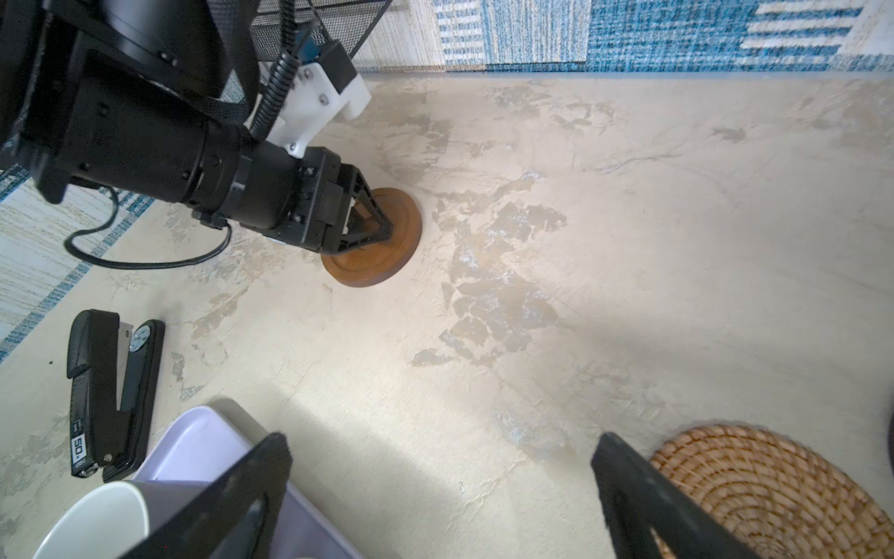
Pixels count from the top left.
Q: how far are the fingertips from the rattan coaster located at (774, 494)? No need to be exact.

0.19 m

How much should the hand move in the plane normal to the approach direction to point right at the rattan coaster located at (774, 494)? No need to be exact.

0.17 m right, 0.07 m down

